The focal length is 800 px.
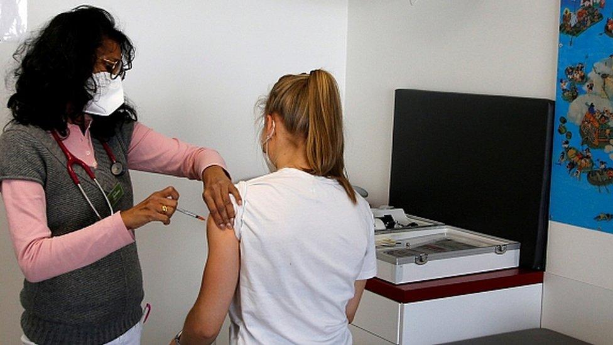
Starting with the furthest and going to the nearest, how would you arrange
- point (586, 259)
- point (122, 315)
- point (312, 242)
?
point (586, 259) > point (122, 315) > point (312, 242)

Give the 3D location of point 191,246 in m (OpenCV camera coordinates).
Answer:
(-0.45, 0.29, 3.15)

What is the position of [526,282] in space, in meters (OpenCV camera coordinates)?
(0.67, 0.33, 2.44)

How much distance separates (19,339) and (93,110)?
1462mm

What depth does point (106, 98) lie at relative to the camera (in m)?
1.77

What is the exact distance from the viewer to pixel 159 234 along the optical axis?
3045 mm

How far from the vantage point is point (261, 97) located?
3.18 m

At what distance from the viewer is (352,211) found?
5.19ft

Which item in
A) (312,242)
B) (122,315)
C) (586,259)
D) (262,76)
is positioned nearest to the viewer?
(312,242)

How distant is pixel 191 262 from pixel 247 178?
0.41 meters

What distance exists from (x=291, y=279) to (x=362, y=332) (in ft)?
3.19

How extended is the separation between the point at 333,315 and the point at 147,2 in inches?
68.4

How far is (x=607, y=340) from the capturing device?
2264 millimetres

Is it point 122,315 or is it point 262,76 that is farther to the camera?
point 262,76

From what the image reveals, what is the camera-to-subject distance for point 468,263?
2.42m

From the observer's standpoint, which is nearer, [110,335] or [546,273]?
[110,335]

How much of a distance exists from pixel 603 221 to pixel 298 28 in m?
1.53

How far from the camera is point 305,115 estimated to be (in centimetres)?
155

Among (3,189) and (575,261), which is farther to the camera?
(575,261)

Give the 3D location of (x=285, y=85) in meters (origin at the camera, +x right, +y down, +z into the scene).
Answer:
(-0.04, -0.17, 1.57)

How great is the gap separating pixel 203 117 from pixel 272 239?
5.54ft

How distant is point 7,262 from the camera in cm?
278

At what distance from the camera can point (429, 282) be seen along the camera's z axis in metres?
2.33
